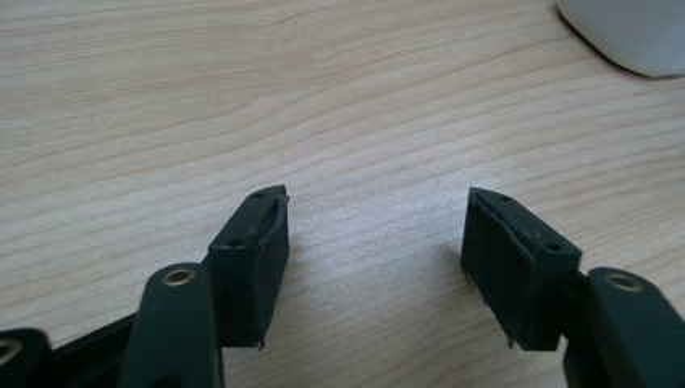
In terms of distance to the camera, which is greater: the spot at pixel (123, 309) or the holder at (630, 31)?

holder at (630, 31)

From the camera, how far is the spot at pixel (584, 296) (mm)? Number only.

63

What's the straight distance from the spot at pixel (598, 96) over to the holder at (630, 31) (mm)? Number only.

27

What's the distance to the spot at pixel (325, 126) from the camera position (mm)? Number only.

134

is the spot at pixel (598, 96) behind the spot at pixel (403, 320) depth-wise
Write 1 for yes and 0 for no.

1

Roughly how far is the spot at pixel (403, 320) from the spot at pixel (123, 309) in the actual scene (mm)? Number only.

79

